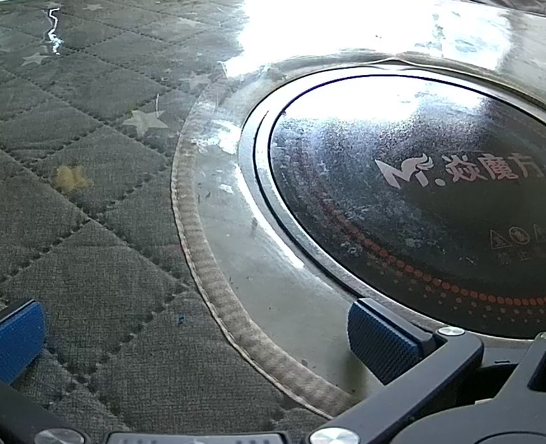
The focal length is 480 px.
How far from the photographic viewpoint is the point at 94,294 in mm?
159

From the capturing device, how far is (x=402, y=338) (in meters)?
0.106

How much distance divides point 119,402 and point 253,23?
34.4cm

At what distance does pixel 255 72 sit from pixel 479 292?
0.207m

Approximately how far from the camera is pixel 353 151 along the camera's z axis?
0.249 metres

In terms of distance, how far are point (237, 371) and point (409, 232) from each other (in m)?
0.103

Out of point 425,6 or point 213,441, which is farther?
point 425,6

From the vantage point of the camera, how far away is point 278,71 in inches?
12.40

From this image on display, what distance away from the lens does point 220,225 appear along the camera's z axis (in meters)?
0.195

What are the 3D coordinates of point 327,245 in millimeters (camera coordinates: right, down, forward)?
(22, 10, 195)

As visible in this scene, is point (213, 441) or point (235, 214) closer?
point (213, 441)

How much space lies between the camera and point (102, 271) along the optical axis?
0.168 m

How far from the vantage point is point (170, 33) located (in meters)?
0.355

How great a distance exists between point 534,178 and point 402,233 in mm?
113

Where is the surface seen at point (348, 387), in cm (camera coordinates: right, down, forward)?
(2.5, 5.3, 14.4)

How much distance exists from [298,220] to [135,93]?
14.1 cm

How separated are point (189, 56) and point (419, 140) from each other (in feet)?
0.563

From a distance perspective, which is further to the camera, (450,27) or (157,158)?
(450,27)

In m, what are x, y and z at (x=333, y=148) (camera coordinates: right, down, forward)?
(0.033, -0.038, 0.248)

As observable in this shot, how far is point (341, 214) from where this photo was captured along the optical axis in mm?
210

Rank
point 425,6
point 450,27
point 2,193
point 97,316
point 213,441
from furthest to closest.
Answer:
point 425,6, point 450,27, point 2,193, point 97,316, point 213,441

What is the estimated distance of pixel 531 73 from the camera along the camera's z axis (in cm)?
38.0

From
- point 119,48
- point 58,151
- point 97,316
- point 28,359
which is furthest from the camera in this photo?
point 119,48
